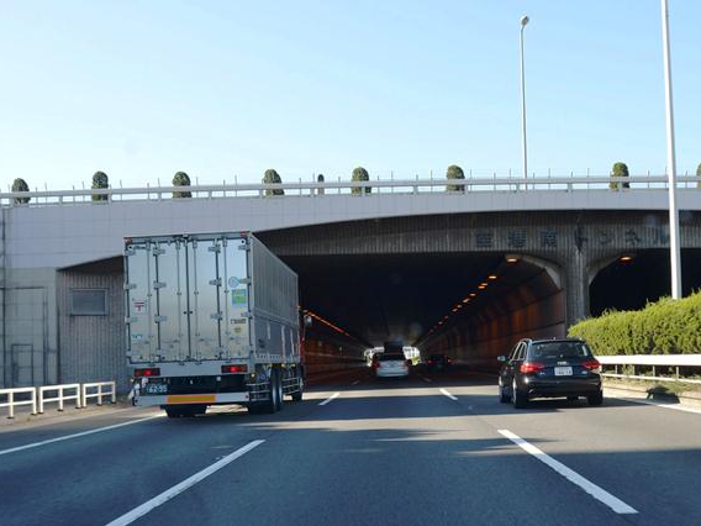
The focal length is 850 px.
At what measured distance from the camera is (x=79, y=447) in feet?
43.7

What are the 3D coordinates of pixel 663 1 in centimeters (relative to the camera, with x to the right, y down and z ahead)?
(963, -804, 2608)

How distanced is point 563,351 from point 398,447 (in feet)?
26.8

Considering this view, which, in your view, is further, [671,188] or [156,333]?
[671,188]

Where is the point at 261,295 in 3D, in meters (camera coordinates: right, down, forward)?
(-2.02, 0.74, 19.14)

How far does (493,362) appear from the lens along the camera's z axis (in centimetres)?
5783

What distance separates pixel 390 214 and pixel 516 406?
1653 cm

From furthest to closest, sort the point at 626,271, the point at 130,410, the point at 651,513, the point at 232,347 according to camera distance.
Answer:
the point at 626,271 > the point at 130,410 > the point at 232,347 > the point at 651,513

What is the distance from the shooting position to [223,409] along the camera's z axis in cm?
2385

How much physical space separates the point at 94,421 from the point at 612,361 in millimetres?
15211

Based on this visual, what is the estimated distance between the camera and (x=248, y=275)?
1812 centimetres

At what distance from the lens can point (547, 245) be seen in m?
36.6

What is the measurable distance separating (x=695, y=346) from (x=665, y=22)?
36.9ft

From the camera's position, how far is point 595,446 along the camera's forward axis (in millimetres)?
11200

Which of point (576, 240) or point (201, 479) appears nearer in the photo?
point (201, 479)

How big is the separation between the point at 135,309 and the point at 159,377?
5.14ft

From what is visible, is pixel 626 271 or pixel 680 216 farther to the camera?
pixel 626 271

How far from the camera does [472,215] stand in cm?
3588

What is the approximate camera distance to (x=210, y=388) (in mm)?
18074

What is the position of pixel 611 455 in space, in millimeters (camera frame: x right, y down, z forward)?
(3178, 2337, 10309)

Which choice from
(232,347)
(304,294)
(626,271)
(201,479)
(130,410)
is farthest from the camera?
(304,294)

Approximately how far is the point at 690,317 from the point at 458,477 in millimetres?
13274

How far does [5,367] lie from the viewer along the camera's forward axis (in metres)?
34.3
